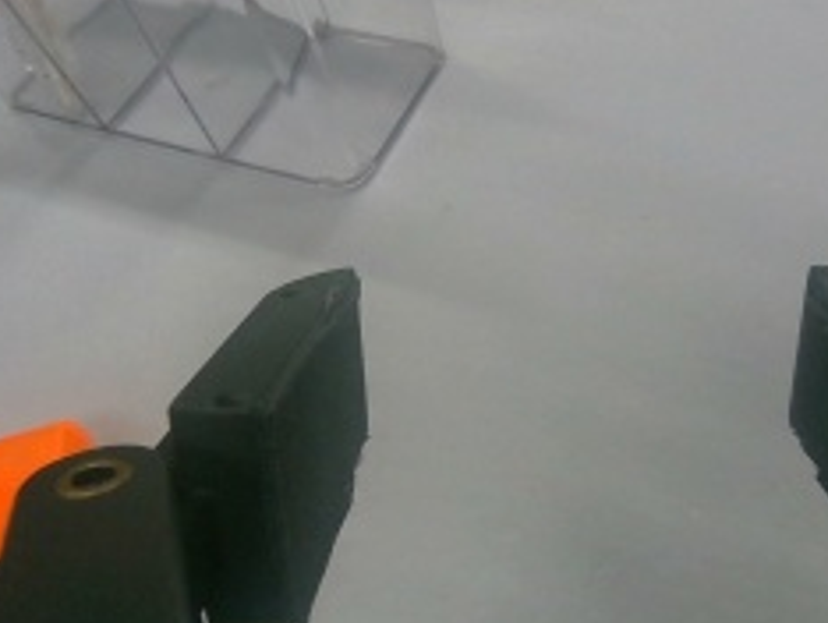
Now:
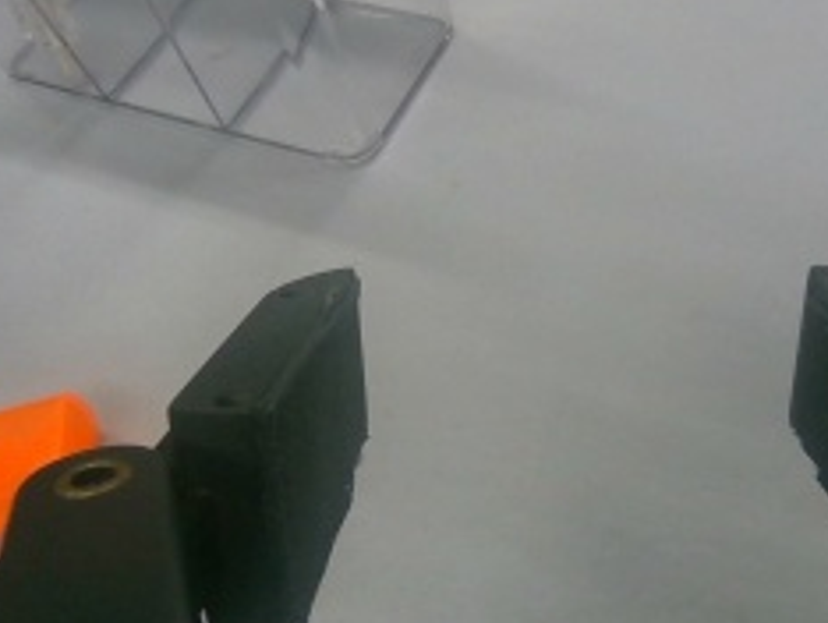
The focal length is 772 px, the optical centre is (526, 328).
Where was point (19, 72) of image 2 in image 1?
[20, 103]
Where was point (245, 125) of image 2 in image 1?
[241, 153]
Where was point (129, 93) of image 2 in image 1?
[127, 122]
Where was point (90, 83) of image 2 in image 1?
[88, 113]
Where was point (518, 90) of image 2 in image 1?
[509, 112]
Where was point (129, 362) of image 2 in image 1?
[128, 388]
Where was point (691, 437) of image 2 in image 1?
[684, 452]
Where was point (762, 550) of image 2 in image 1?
[756, 563]
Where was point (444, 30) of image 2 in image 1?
[435, 55]
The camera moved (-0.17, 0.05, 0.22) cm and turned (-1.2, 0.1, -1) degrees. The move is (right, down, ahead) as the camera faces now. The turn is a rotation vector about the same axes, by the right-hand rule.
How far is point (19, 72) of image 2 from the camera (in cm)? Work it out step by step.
In image 1: (20, 103)
Lens distortion: small
Without the rotation = (20, 103) rotated by (1.2, -0.1, 1) degrees = (19, 76)
Parallax in y = 76 - 72 = 4 px, too small to triangulate
Depth ≈ 22.6 cm
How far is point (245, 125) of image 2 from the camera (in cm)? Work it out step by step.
In image 1: (241, 153)
Lens distortion: small
Without the rotation = (241, 153) rotated by (1.2, -0.1, 1) degrees = (241, 131)
Parallax in y = 131 - 125 = 6 px, too small to triangulate
Depth ≈ 20.3 cm
